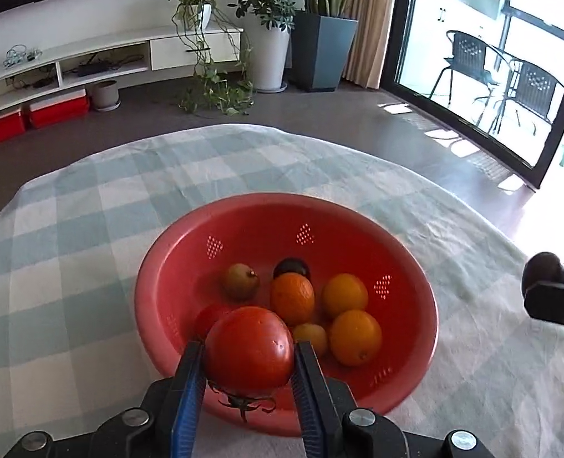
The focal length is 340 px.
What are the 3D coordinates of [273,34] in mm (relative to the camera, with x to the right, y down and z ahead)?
(-22, -1168, 1808)

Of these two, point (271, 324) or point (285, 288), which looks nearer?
point (271, 324)

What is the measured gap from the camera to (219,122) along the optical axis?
1.67 metres

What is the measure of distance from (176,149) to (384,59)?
2432 millimetres

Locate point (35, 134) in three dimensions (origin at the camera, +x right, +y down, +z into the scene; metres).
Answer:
(-1.349, -0.577, 1.502)

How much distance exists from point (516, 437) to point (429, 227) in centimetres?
25.2

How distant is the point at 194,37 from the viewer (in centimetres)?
161.4

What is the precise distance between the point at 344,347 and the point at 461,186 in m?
1.57

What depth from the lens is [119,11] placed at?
5.191 feet

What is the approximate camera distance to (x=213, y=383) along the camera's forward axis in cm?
10.2

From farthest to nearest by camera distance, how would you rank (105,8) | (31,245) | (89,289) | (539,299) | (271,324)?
(105,8)
(31,245)
(89,289)
(539,299)
(271,324)

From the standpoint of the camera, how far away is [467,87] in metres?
2.16

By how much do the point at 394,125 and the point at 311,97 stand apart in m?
0.56

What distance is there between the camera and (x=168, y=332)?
183 mm

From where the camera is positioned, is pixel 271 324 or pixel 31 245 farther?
pixel 31 245

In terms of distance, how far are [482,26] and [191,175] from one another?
269.1cm

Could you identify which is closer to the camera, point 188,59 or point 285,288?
point 285,288

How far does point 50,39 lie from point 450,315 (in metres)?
2.24

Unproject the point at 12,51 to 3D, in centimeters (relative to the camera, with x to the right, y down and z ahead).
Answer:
(-147.6, -108.4, 129.9)

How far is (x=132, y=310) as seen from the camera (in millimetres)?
244

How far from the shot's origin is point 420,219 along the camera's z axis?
38.8 cm

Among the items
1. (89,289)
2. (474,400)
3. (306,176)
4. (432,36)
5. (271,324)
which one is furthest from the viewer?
(432,36)

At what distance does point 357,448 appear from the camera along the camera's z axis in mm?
67
